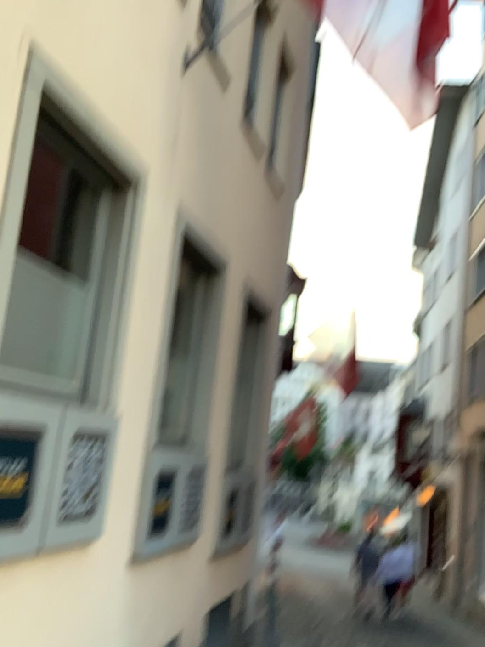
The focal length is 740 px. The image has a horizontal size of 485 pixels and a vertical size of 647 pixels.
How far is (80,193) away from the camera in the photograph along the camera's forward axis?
432cm

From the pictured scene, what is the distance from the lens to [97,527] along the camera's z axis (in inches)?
167

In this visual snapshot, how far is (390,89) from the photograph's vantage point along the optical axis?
4763mm

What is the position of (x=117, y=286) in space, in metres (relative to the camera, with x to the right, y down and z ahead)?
(-0.74, -0.22, 4.37)

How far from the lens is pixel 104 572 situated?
440 centimetres

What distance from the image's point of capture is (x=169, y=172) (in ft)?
16.0

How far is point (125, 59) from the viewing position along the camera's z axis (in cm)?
416

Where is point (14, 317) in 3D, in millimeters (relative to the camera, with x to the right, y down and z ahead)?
(-1058, -28, 3447)

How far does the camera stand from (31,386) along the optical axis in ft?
11.2

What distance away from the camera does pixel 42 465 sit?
11.4 ft

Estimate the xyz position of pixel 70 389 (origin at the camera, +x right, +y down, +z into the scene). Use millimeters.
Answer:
(-884, 339, 3795)

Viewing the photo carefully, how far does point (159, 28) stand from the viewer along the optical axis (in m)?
4.66

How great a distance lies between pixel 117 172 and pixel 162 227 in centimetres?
57
